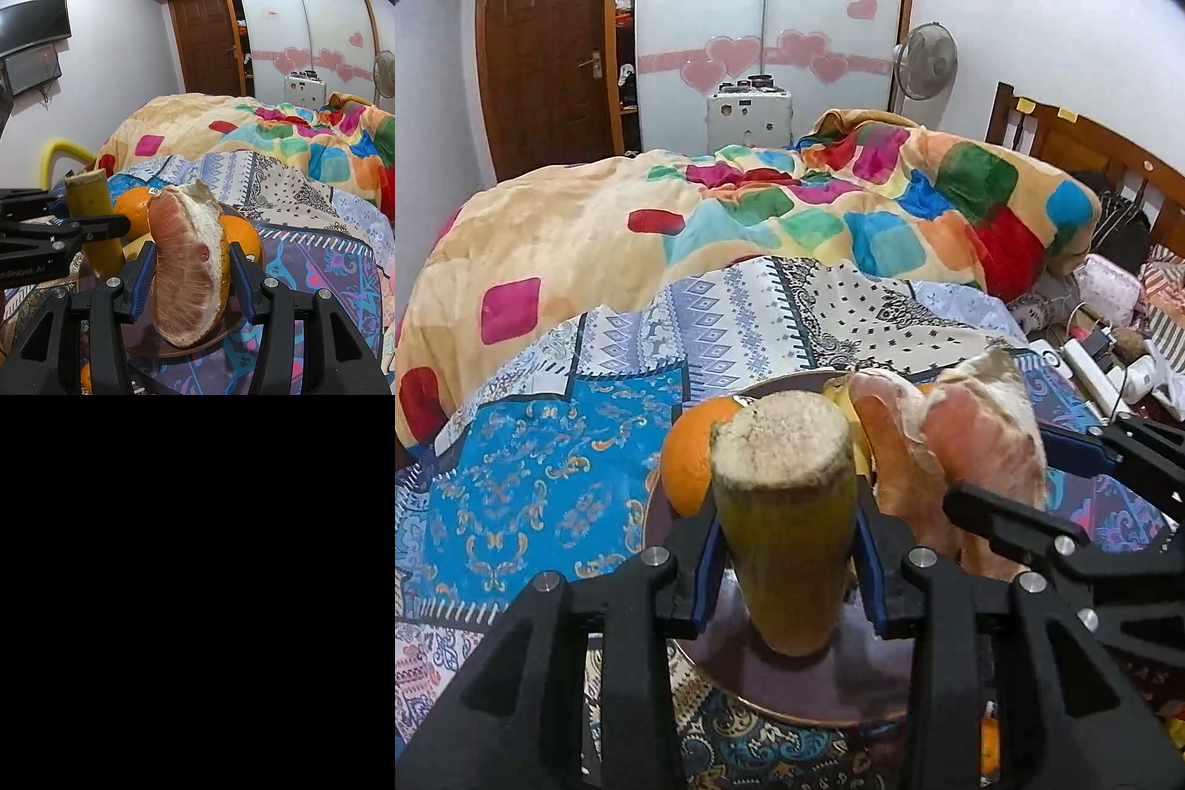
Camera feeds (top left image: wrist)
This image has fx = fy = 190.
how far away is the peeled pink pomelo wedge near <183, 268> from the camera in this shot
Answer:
10.2cm
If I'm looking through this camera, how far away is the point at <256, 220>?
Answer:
21.7cm
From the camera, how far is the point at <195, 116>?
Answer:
66.1cm
